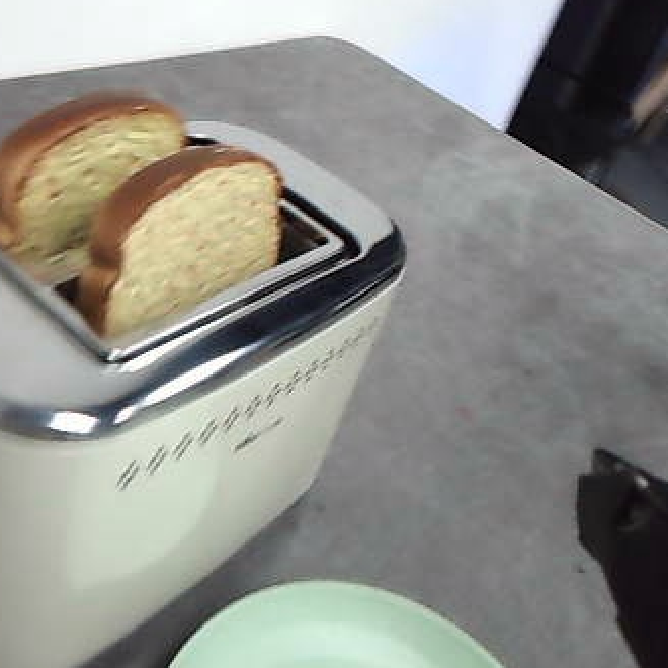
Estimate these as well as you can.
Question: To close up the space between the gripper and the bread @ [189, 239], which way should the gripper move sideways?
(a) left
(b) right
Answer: a

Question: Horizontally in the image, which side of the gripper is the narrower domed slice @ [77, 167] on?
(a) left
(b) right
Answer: a

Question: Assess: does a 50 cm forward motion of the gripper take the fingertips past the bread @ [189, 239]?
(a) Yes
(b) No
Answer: a

